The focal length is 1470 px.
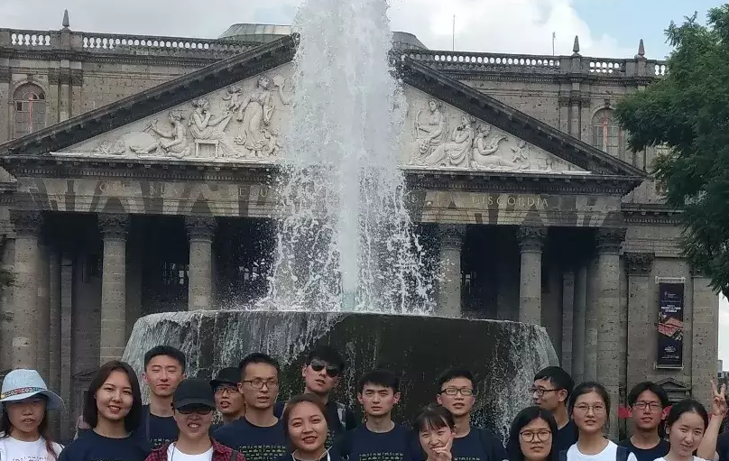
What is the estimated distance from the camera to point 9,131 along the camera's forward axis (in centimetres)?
5634

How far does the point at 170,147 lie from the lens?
160 feet

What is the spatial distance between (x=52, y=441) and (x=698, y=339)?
171 ft

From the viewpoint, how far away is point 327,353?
767 cm

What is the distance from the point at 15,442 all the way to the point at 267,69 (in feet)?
140

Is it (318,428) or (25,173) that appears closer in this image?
(318,428)

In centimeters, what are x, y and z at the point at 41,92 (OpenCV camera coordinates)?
(-1189, -506, 5669)

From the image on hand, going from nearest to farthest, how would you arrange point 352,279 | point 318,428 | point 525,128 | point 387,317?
point 318,428 < point 387,317 < point 352,279 < point 525,128

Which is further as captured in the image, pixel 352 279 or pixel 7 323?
pixel 7 323

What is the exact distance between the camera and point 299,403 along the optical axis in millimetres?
6290

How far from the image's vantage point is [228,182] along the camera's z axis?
4870 centimetres

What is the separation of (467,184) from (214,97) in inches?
344

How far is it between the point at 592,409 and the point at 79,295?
49.1 metres

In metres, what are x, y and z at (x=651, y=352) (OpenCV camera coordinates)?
(11.22, 4.73, 56.41)

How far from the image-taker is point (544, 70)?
5774cm

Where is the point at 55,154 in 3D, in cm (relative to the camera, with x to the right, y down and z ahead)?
(-978, -236, 4843)

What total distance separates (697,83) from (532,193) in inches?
688

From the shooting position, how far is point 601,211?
48.9m

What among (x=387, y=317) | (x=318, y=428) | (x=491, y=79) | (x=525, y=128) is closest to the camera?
(x=318, y=428)

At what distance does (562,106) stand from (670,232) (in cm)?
653

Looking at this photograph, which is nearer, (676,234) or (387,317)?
(387,317)

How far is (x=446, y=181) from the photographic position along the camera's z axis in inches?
1919

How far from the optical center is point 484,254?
176ft
